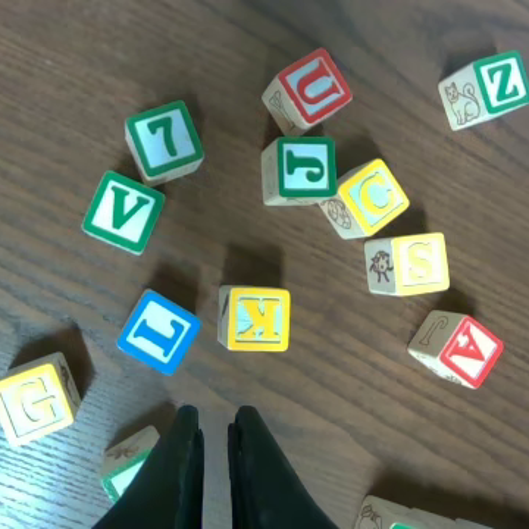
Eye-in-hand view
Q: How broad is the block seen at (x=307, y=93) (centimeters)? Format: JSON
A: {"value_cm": 3.8}
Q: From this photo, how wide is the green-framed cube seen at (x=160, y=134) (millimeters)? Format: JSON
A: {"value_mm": 31}
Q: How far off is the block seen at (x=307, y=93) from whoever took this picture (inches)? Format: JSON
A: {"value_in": 9.2}
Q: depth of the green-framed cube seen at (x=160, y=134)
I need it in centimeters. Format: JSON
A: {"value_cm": 22.2}
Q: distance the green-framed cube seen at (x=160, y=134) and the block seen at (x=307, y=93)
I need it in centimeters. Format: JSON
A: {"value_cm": 7.6}
